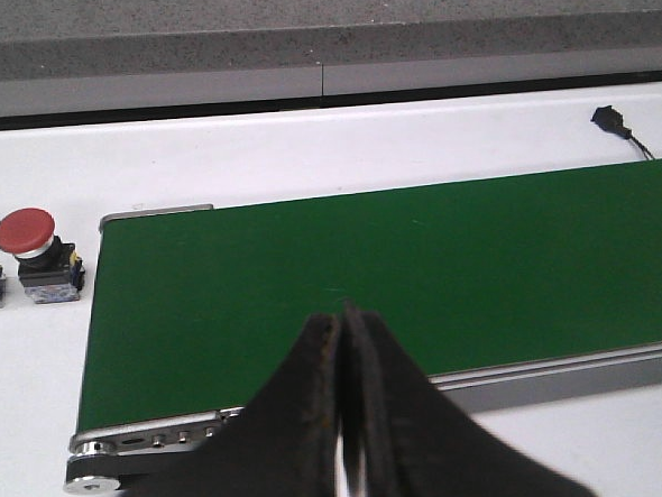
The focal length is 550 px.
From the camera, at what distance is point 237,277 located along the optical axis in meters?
0.367

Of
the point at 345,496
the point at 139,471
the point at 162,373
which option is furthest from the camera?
the point at 162,373

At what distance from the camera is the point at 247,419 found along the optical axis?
3.02 inches

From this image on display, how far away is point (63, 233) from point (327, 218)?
0.236 m

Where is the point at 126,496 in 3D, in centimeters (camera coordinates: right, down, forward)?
(-2.1, 2.5, 5.8)

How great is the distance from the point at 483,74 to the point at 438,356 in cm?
35.7

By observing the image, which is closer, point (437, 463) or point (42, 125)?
point (437, 463)

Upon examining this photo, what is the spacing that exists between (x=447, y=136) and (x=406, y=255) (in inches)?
8.60

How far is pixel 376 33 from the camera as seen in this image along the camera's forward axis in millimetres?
504

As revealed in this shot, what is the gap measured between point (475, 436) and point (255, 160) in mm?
474

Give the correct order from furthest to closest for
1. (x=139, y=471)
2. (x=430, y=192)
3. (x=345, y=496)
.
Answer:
1. (x=430, y=192)
2. (x=139, y=471)
3. (x=345, y=496)

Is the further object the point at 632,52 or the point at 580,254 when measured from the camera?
the point at 632,52

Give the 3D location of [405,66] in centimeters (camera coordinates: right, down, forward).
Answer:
(7.6, -18.4, 55.0)

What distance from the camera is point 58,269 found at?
0.406m

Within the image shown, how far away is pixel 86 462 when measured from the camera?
11.58 inches

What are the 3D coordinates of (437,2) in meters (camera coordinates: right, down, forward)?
(0.102, -0.236, 0.520)

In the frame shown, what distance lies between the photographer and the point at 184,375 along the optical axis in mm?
325

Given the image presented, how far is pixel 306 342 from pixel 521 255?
12.18 inches

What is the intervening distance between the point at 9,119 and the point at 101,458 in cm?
39.7

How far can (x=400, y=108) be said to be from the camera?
575 millimetres

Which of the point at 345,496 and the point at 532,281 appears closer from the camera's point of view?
the point at 345,496

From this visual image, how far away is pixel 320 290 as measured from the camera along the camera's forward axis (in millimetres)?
362

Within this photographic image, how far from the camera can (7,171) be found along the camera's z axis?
51.1 cm
